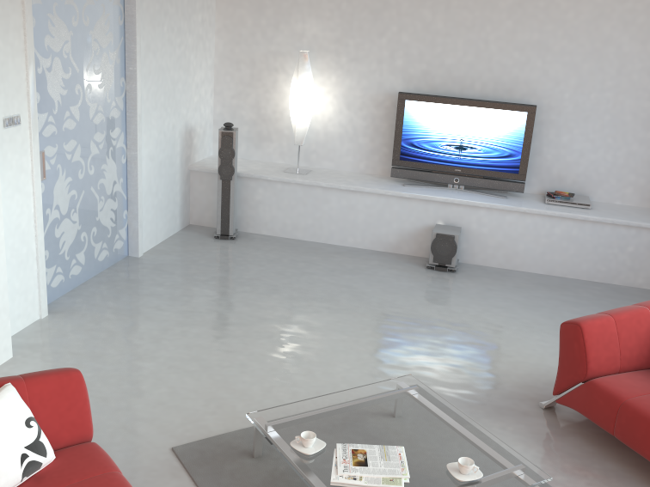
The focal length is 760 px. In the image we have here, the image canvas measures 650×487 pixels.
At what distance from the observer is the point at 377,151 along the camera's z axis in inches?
319

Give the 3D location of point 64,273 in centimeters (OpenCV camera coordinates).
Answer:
(-208, 24, 614)

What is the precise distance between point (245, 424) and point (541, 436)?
70.0 inches

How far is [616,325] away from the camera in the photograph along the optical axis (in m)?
4.62

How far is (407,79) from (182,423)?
4622 millimetres

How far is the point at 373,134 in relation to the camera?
8050 millimetres

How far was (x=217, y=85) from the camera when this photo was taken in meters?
8.33

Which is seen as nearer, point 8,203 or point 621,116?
point 8,203

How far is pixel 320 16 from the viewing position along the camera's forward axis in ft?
25.7

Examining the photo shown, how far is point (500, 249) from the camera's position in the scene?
293 inches

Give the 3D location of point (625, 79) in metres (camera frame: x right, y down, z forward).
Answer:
(2.89, -1.58, 7.28)

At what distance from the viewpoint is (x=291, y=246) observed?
7.71 metres

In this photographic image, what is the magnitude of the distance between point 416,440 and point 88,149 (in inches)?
148

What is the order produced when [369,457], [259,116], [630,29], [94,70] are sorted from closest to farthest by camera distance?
[369,457], [94,70], [630,29], [259,116]

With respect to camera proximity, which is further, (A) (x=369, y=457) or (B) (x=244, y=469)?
(B) (x=244, y=469)

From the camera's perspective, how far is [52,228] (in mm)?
5894

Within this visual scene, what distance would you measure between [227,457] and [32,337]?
6.69 feet

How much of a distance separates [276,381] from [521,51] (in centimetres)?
432

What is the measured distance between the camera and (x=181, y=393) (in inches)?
189

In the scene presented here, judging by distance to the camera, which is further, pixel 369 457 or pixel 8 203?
pixel 8 203

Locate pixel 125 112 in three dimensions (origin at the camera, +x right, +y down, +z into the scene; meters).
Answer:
(-1.75, -1.15, 6.72)

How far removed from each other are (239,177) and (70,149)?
2233 mm

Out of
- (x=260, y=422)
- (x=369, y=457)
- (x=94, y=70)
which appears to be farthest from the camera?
(x=94, y=70)
